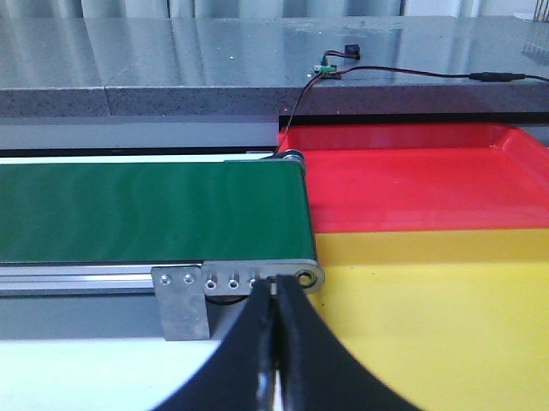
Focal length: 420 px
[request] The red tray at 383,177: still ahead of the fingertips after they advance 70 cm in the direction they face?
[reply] no
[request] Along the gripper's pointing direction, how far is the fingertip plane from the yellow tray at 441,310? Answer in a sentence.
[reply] Along the tool axis, the yellow tray at 441,310 sits beyond the tool tip by 18.2 cm.
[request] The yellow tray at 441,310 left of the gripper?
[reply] no
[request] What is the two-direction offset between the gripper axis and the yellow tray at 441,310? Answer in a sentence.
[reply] To center the yellow tray at 441,310 on the tool axis, the gripper moves 12.8 cm to the right and 12.9 cm down.
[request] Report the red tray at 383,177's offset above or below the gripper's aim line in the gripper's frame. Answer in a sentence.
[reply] In the end effector's frame, the vertical correction needed to align with the red tray at 383,177 is 9.1 cm down.
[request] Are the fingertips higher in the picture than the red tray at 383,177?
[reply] No.
